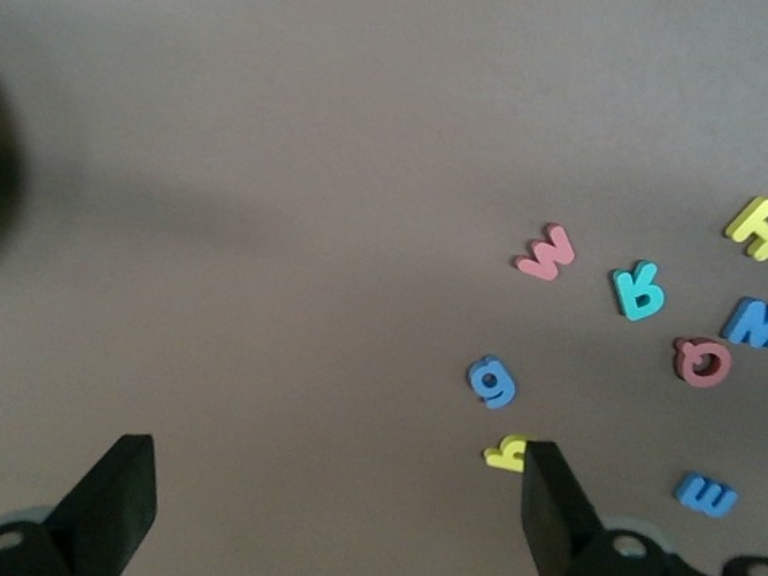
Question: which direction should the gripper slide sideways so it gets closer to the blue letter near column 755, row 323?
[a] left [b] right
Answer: [b]

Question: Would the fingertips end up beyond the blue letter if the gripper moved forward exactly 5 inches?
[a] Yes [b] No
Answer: [b]

